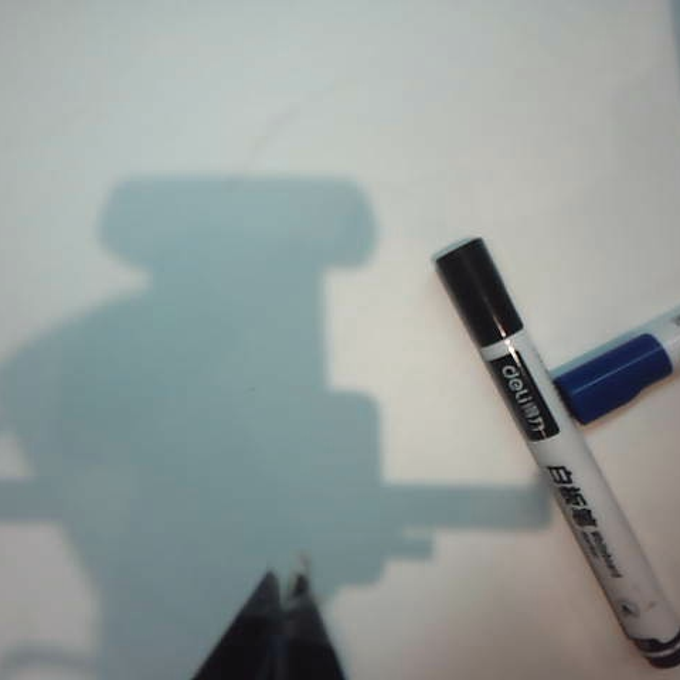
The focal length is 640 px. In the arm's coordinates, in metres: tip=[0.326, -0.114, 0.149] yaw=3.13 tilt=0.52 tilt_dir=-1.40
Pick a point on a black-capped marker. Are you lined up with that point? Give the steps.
Black-capped marker: at (584, 496)
Where the gripper would land: (352, 460)
Offset right in the image: about 0.070 m
Offset up in the image: about -0.005 m
Image right, in the arm's axes = (cos(yaw), sin(yaw)) = (cos(3.13), sin(3.13)) = (-1.000, 0.012)
Image up, in the arm's axes = (-sin(yaw), cos(yaw)) = (-0.012, -1.000)
Move = offset right * image right + offset up * image up = 0.070 * (-1.000, 0.012) + (-0.005) * (-0.012, -1.000) = (-0.070, 0.006) m
Target = tip + move = (0.326, -0.114) + (-0.070, 0.006) = (0.256, -0.108) m
Length of the move = sqrt((-0.070)^2 + 0.006^2) = 0.070 m
Lined up (within 0.02 m)? 0.070 >= 0.02, so no
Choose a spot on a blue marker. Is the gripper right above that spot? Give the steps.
Blue marker: at (599, 381)
Where the gripper would land: (352, 460)
Offset right in the image: about 0.074 m
Offset up in the image: about 0.029 m
Image right, in the arm's axes = (cos(yaw), sin(yaw)) = (cos(3.13), sin(3.13)) = (-1.000, 0.012)
Image up, in the arm's axes = (-sin(yaw), cos(yaw)) = (-0.012, -1.000)
Move = offset right * image right + offset up * image up = 0.074 * (-1.000, 0.012) + 0.029 * (-0.012, -1.000) = (-0.074, -0.028) m
Target = tip + move = (0.326, -0.114) + (-0.074, -0.028) = (0.252, -0.142) m
Length of the move = sqrt((-0.074)^2 + (-0.028)^2) = 0.079 m
Lined up (within 0.02 m)? 0.079 >= 0.02, so no
